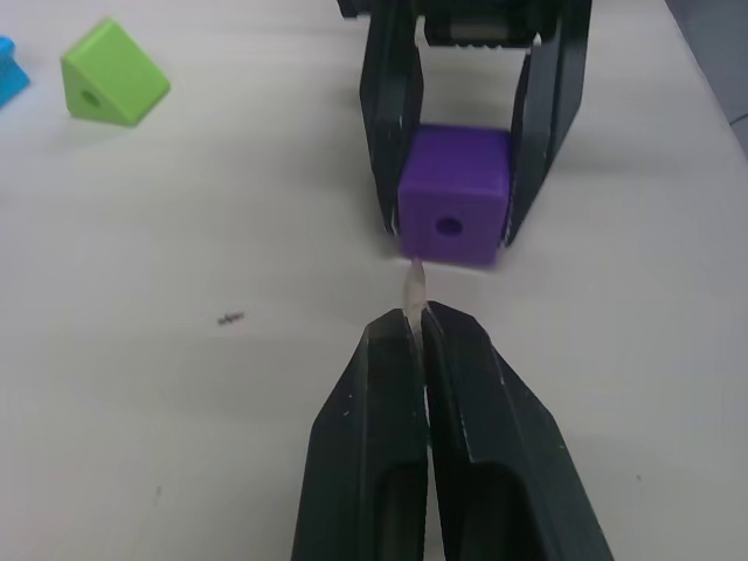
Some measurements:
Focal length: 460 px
Q1. What gripper opening do I need for the purple cube, in centimeters?
A1. 2.9 centimetres

